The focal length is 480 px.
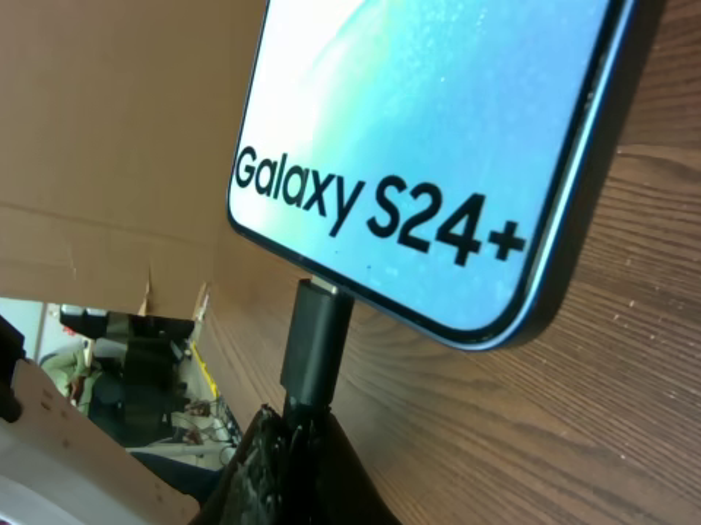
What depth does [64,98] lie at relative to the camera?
0.66 meters

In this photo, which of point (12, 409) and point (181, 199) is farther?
point (181, 199)

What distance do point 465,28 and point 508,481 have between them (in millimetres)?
313

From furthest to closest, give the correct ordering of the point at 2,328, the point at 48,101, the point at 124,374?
the point at 124,374, the point at 48,101, the point at 2,328

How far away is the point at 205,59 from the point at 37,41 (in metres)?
0.24

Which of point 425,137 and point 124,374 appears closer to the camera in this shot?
point 425,137

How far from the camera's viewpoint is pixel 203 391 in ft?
9.44

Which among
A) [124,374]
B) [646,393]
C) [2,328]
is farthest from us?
[124,374]

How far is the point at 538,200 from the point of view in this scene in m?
0.05

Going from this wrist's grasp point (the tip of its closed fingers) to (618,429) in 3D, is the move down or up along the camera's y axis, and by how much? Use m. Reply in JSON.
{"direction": "down", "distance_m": 0.055}

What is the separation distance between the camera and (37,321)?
281.0 centimetres

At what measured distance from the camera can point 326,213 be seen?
7.7 centimetres

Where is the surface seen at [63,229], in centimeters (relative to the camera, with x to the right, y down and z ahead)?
(-44.6, -5.1, 69.6)

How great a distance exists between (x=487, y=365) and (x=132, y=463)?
0.24m

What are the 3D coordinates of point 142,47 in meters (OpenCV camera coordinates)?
(-0.322, -0.334, 0.703)

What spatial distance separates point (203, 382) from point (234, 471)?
3.07 metres

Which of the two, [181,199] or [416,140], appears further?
[181,199]

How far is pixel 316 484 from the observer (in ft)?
0.21

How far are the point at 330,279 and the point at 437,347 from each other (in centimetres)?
31.9

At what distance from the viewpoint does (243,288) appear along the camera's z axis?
72.6 centimetres

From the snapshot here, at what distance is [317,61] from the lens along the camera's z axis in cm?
8.2

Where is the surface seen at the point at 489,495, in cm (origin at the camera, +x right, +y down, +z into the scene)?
(9.1, 15.4, 32.1)

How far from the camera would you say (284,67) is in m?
0.09

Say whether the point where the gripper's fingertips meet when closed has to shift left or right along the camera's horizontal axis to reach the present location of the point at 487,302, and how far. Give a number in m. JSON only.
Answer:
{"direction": "right", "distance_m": 0.025}

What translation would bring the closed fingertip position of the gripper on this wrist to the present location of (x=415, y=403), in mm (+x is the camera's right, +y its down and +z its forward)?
(60, 79, 294)

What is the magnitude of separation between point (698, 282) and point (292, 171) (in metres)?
0.24

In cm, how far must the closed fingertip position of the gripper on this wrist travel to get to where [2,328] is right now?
22.6
